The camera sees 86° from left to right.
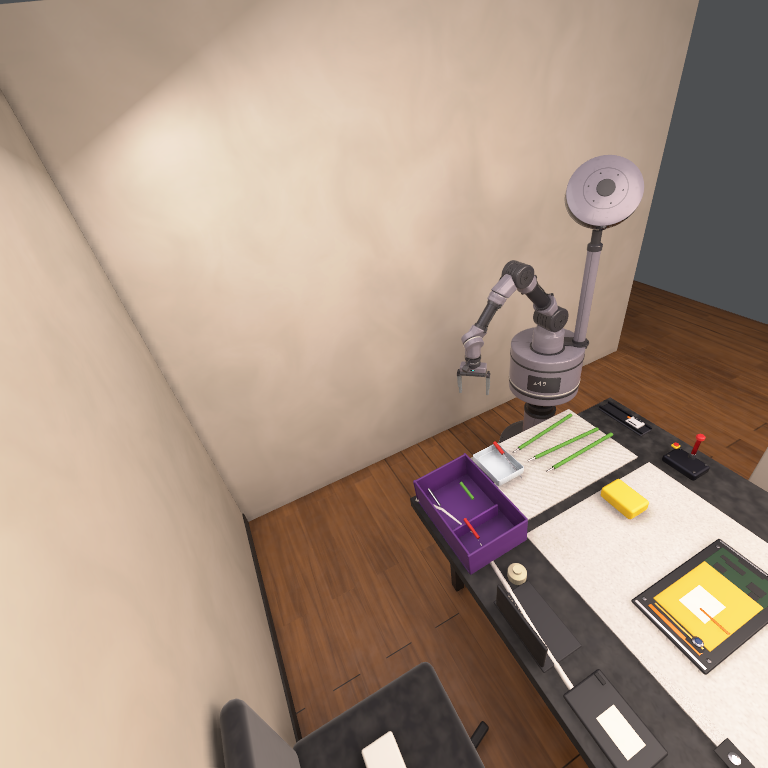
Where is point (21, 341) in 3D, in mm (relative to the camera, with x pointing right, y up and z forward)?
(-686, 80, 776)

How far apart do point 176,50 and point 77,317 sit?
97.8cm

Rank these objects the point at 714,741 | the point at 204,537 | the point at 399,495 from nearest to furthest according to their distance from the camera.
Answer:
the point at 714,741 → the point at 204,537 → the point at 399,495

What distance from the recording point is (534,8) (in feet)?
5.906

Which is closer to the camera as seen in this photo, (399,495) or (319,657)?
(319,657)

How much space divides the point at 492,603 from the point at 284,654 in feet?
3.864

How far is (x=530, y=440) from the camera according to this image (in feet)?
5.840

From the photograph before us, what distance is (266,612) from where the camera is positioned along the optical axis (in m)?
2.001

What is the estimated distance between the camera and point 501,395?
3045 millimetres

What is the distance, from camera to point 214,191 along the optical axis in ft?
5.293

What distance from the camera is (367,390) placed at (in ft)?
8.057

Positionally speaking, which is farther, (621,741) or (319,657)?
(319,657)

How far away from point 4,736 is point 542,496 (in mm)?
1519

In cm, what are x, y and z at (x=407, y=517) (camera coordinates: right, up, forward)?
(13.9, -79.0, 242.3)

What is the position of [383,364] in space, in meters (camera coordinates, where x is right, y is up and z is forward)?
(-0.003, 0.115, 2.411)

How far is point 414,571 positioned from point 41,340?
1.901 m

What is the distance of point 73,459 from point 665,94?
3.245 m

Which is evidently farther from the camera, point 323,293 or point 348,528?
point 348,528

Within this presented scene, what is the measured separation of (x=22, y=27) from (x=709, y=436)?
144.76 inches

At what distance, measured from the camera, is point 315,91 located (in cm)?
159.7

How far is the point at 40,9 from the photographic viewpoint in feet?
3.936

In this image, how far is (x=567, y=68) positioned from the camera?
2005 mm

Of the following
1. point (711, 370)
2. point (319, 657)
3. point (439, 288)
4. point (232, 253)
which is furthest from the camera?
point (711, 370)
